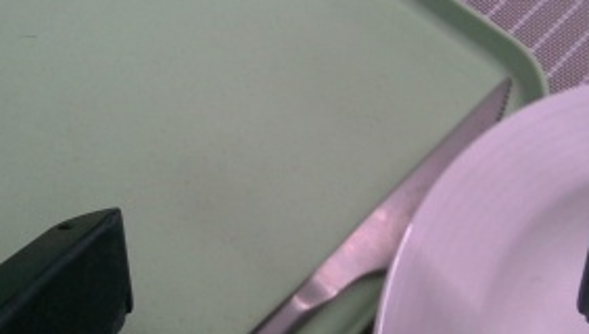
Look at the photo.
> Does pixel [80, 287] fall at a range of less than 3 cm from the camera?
no
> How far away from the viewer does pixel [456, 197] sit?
14 cm
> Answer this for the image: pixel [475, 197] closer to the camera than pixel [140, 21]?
yes
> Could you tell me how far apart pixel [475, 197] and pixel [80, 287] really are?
12 cm
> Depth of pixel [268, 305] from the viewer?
16 cm
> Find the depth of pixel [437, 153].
18 cm
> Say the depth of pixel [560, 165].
15 cm
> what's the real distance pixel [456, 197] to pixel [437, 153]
5 cm
